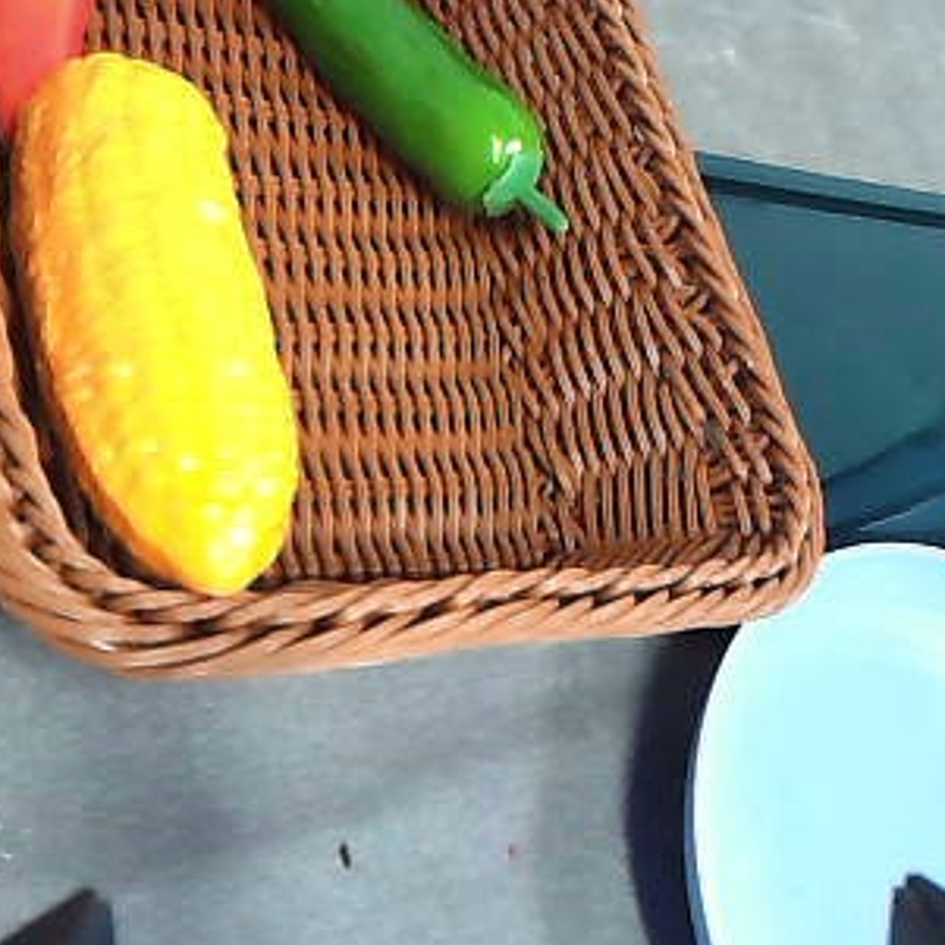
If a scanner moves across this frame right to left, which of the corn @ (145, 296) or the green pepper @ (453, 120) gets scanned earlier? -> the green pepper
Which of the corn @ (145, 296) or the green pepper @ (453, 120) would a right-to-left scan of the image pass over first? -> the green pepper
